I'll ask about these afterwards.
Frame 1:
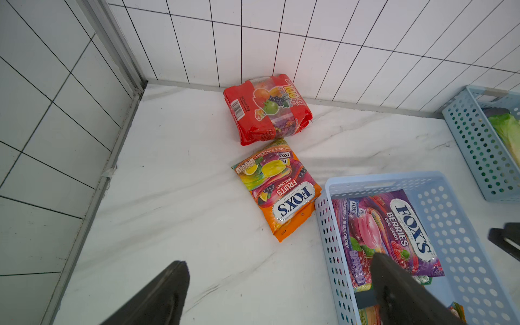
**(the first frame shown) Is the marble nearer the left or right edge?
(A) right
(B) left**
(B)

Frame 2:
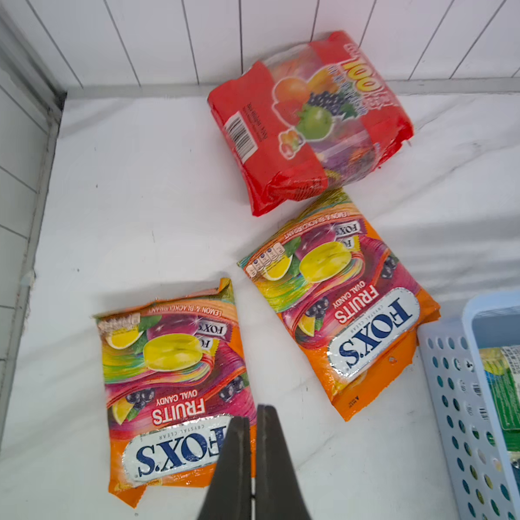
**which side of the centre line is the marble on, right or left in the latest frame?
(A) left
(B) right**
(B)

